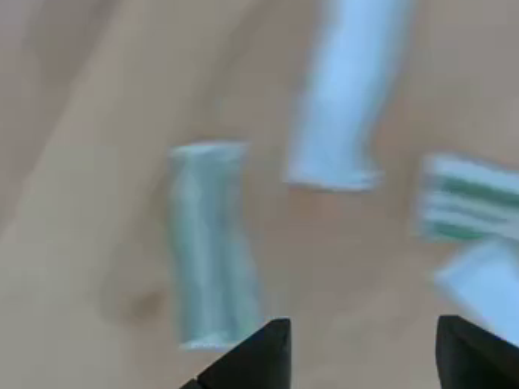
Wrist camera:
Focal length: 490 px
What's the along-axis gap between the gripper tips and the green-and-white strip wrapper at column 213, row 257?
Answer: 9.6 cm
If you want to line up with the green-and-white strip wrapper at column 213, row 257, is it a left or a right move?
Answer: Left
